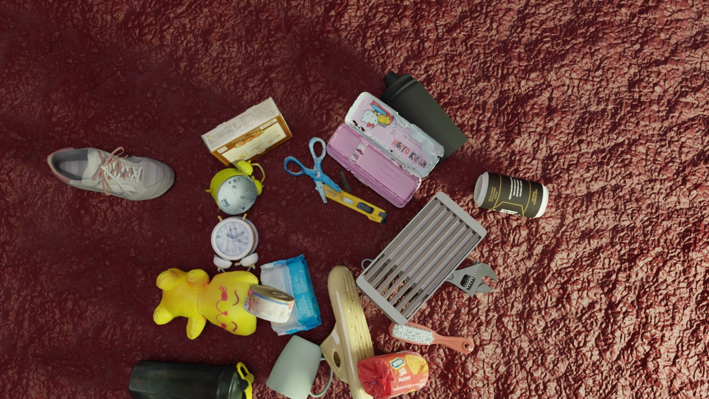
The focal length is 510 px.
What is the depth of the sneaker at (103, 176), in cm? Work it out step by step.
Opposite edges: (47, 156), (173, 183)
Real size across the view: about 25.0 cm
Apparent size = sqrt((173 - 47)^2 + (183 - 156)^2) = 129 px
Depth = focal length * real size / apparent size = 510 * 25.0 / 129 = 98.8 cm
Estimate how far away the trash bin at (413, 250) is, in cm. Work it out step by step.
Opposite edges: (464, 211), (377, 306)
Real size across the view: about 24.3 cm
Apparent size = sqrt((464 - 377)^2 + (306 - 211)^2) = 129 px
Depth = focal length * real size / apparent size = 510 * 24.3 / 129 = 96.1 cm
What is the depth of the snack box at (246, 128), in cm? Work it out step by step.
Opposite edges: (213, 155), (283, 116)
Real size across the view: about 15.3 cm
Apparent size = sqrt((283 - 213)^2 + (155 - 116)^2) = 80 px
Depth = focal length * real size / apparent size = 510 * 15.3 / 80 = 97.5 cm
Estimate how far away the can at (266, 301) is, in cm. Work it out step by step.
Opposite edges: (246, 297), (291, 312)
Real size across the view: about 8.6 cm
Apparent size = sqrt((291 - 246)^2 + (312 - 297)^2) = 47 px
Depth = focal length * real size / apparent size = 510 * 8.6 / 47 = 93.3 cm
